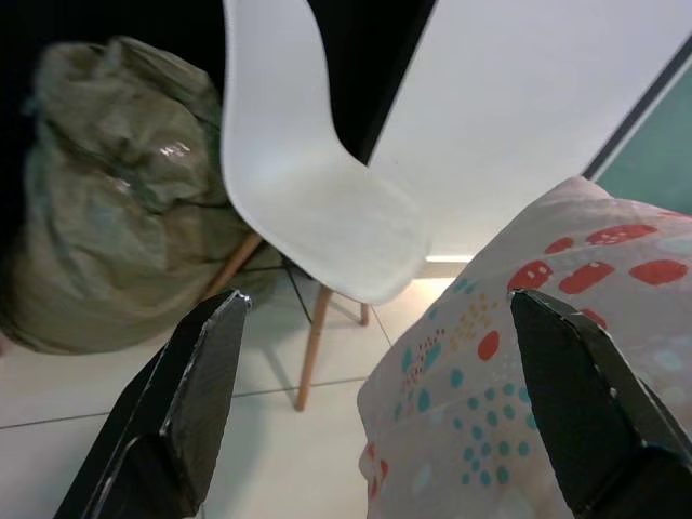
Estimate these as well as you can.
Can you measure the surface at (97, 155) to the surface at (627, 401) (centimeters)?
78.2

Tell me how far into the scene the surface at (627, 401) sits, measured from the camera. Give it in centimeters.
7.1

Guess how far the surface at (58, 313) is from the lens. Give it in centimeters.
80.5

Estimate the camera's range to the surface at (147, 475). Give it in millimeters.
66

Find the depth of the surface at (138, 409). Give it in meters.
0.069

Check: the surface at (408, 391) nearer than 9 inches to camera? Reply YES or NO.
NO

